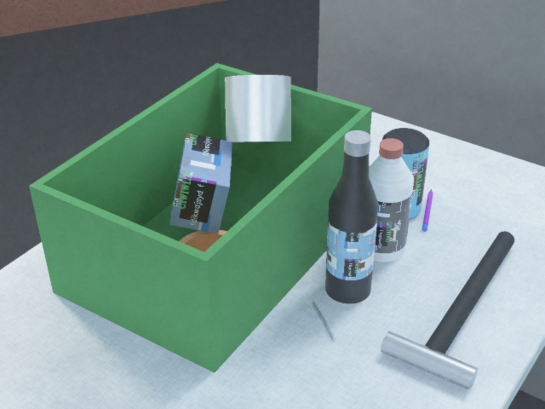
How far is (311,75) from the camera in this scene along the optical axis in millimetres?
2997

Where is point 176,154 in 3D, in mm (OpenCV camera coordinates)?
(-140, -73, 1184)

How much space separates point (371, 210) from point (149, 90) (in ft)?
6.78

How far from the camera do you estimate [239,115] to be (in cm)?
108.9

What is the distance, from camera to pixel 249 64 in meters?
3.07

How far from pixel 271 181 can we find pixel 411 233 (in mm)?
239

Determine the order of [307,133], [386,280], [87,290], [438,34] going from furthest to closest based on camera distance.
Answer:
[438,34] > [307,133] > [386,280] > [87,290]

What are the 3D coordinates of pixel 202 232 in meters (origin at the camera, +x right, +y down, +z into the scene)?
(-0.093, 0.037, 1.079)

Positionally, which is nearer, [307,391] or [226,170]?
[307,391]

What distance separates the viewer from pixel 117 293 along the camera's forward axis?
973mm

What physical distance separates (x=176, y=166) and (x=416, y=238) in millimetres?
363

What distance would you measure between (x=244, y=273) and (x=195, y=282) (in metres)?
0.08

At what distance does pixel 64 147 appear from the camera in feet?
8.54

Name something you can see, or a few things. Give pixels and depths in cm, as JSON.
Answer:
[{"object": "hammer", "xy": [451, 324], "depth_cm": 97.3}, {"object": "pen", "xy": [427, 210], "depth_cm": 118.6}]

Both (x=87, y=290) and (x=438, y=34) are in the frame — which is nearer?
(x=87, y=290)

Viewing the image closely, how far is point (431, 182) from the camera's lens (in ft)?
4.13

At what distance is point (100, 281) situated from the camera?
3.217ft

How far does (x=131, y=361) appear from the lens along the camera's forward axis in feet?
3.15
